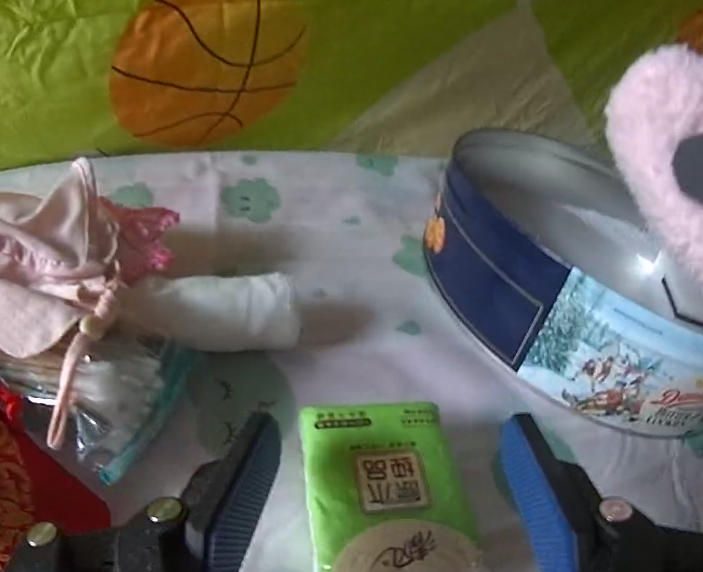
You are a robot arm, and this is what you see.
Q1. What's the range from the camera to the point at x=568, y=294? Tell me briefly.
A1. Around 6.8 inches.

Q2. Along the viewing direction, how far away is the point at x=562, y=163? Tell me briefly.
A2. Around 14.3 inches.

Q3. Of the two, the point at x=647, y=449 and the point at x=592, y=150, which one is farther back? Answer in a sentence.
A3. The point at x=592, y=150 is the more distant one.

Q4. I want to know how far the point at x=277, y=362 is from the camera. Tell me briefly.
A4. Around 7.7 inches.

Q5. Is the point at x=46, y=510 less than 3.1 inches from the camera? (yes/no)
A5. No

